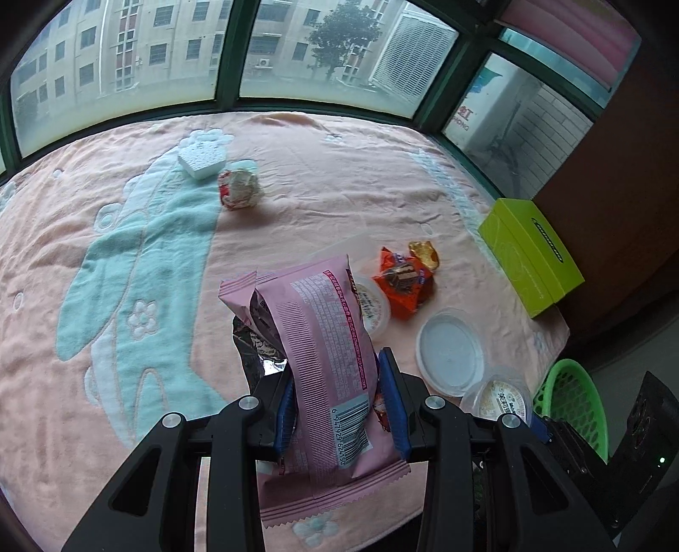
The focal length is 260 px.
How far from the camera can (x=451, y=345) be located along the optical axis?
26.5 centimetres

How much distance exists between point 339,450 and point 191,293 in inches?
8.01

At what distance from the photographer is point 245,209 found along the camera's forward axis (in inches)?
11.48

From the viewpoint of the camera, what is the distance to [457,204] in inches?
19.20

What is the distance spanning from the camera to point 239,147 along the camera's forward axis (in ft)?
1.22

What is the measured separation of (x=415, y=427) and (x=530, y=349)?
38.0cm

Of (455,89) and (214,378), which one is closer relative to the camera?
(214,378)

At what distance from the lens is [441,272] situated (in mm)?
347

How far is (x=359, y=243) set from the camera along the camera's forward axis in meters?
0.33

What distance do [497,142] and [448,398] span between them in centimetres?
111.9

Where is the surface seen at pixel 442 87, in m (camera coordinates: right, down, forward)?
(0.320, -0.622, 0.581)

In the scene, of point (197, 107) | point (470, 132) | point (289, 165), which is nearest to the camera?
point (289, 165)

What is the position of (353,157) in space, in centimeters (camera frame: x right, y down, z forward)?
(2.8, -25.1, 45.3)

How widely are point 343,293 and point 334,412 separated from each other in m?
0.05

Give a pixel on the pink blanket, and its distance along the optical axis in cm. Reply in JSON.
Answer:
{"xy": [297, 178], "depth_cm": 36.4}

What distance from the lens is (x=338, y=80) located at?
0.52 metres

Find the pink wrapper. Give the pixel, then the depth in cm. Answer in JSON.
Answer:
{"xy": [323, 353], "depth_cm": 10.0}

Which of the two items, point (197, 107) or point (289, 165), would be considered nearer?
point (289, 165)

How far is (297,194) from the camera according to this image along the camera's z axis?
34.4cm
